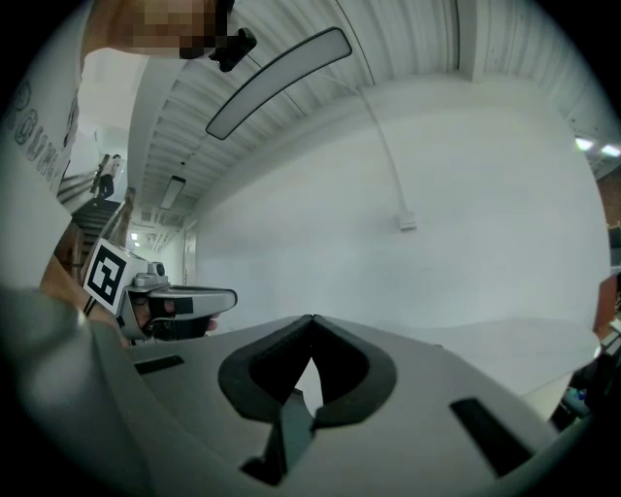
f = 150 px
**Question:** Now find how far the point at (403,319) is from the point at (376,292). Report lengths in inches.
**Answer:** Close to 7.9 inches.

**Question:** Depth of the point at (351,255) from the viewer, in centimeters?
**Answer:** Maybe 82.6 centimeters.

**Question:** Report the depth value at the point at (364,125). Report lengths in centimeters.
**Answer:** Close to 83.8 centimeters.

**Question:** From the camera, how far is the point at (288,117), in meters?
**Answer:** That's 1.199 meters.

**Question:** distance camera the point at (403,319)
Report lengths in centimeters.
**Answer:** About 64.1 centimeters.

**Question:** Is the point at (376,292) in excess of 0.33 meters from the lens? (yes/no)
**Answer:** yes

